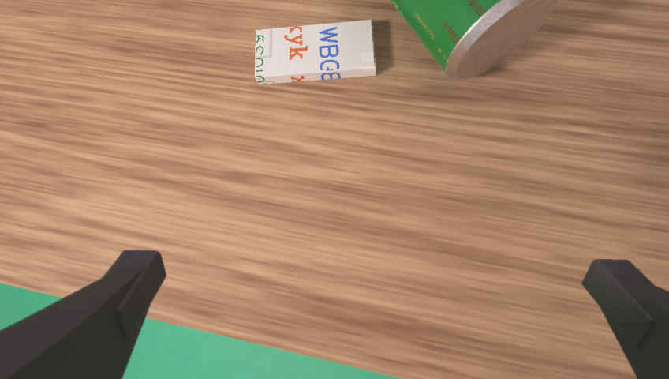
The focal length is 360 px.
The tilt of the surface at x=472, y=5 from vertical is 50°.
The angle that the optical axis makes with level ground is 75°.
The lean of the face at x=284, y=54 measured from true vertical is 90°.
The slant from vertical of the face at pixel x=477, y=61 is 0°.
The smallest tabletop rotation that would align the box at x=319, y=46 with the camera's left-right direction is 2°.
